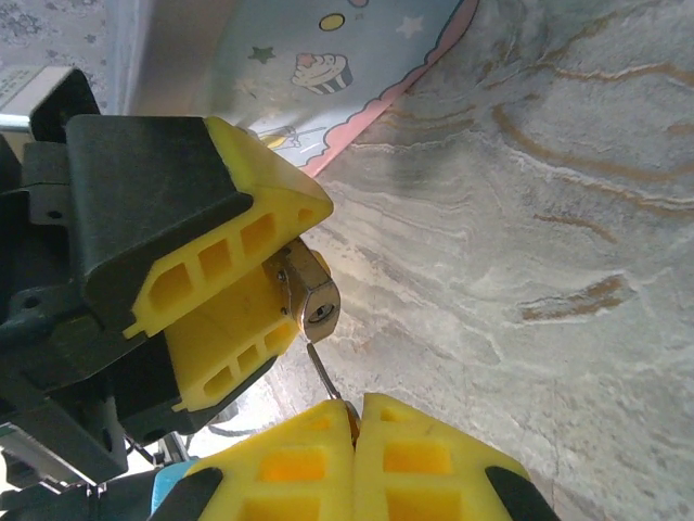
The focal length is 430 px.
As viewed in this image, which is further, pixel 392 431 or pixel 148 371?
pixel 148 371

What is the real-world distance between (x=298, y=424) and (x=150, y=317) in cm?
3.7

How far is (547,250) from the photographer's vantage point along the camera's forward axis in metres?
0.093

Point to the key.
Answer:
[323, 375]

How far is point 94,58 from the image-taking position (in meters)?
0.590

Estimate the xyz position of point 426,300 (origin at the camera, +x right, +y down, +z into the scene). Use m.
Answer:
(0.023, 0.012, 0.125)

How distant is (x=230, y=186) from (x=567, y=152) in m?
0.072

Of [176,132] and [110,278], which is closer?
[110,278]

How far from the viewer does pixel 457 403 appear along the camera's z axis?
0.376 ft

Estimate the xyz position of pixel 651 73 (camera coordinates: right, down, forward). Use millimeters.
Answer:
(54, -34, 75)

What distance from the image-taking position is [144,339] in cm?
8.7

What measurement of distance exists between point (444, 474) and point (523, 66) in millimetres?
88

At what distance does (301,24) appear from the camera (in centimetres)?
10.6

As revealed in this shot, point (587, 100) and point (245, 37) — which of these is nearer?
point (587, 100)

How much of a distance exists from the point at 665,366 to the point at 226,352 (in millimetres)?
100

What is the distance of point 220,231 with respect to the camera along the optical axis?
9.1 centimetres

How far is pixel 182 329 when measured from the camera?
0.120 metres

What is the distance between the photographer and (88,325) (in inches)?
3.06

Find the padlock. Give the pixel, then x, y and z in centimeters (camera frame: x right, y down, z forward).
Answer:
(309,296), at (-0.9, 0.9, 10.0)
